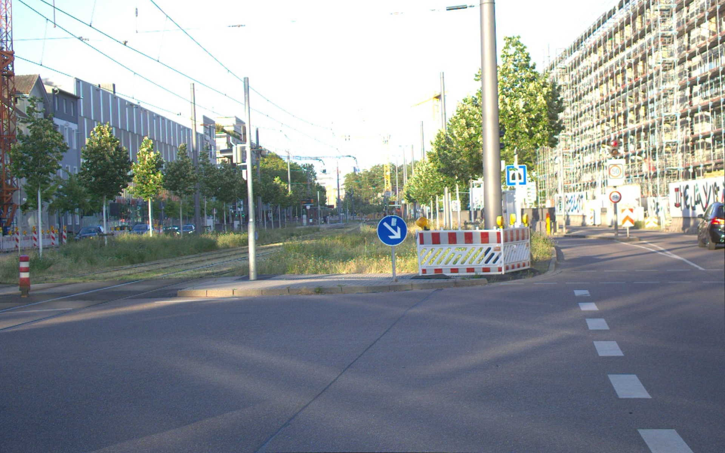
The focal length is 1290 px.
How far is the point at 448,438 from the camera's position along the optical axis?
867cm

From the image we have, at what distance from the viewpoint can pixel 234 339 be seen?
15.9 metres

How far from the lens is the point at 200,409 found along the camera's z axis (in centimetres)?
1007

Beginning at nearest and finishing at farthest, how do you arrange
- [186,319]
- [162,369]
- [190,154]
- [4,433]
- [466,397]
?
1. [4,433]
2. [466,397]
3. [162,369]
4. [186,319]
5. [190,154]

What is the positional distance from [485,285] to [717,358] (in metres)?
12.7

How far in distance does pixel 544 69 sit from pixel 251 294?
1254 centimetres

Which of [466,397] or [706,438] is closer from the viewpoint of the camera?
[706,438]

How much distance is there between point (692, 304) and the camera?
65.6 feet

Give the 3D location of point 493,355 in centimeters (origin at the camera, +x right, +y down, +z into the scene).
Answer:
(140, 139, 1361)

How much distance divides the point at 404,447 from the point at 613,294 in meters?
14.5

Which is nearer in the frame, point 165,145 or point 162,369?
point 162,369

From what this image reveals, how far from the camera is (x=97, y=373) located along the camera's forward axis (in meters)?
12.6

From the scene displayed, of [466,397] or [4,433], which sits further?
[466,397]

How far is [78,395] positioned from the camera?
1106cm

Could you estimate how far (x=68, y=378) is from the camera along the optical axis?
12.1 m

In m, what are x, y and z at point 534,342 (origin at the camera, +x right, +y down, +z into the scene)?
(2.00, 1.37, 14.83)

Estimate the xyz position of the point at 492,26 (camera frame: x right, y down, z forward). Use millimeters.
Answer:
(2873, -4181, 27955)

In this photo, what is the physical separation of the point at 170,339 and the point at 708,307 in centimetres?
833

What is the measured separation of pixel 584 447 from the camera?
8368mm

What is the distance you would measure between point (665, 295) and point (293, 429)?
1409 centimetres

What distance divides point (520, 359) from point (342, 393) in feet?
9.65

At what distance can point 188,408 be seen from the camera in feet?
33.4

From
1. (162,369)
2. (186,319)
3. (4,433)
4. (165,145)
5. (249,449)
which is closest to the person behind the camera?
(249,449)
